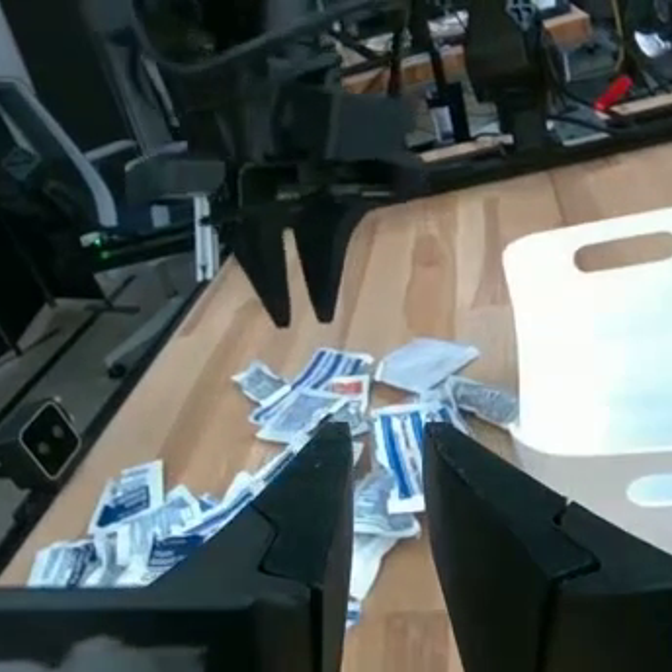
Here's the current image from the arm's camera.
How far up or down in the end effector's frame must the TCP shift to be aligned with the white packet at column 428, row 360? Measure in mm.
Down: 108 millimetres.
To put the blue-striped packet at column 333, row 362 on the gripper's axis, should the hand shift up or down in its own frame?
Down.
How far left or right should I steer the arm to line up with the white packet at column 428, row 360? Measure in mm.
Right: 49 millimetres.
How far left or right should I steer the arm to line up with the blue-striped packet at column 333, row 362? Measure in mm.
Left: 18 millimetres.
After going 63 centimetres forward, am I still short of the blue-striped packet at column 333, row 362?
No.
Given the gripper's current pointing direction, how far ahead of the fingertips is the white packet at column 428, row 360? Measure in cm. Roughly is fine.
~32 centimetres.
